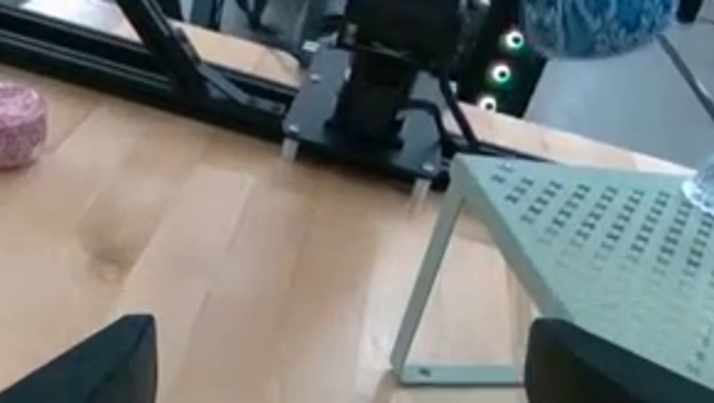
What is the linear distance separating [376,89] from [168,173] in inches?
6.88

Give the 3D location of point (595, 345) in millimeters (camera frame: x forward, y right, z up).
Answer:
(97, 28, -17)

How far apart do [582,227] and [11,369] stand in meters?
0.278

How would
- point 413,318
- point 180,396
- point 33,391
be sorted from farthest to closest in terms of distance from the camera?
point 413,318
point 180,396
point 33,391

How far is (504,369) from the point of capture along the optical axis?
18.72 inches

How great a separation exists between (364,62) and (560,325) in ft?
1.731

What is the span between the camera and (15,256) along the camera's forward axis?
1.445ft

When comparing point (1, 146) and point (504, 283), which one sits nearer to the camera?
point (1, 146)

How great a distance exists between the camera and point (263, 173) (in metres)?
0.589

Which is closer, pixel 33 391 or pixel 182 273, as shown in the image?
pixel 33 391

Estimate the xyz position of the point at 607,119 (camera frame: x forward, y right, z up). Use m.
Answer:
(3.119, 0.936, 0.310)

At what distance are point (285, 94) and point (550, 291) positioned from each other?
0.394 m

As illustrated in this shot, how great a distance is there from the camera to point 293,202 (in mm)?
567

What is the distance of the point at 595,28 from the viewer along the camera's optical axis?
0.311 meters

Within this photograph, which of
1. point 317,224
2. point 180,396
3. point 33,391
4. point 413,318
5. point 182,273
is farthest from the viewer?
point 317,224

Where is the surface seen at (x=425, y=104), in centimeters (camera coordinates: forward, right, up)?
(64.5, 5.3, 7.7)

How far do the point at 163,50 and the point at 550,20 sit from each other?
1.220 feet

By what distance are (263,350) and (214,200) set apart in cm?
14.5

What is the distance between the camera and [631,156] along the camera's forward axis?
31.36 inches

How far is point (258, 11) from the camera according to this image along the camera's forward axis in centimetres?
294.9

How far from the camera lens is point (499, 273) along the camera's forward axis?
0.564m

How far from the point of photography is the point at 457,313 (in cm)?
51.2

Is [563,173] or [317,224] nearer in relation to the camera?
[563,173]
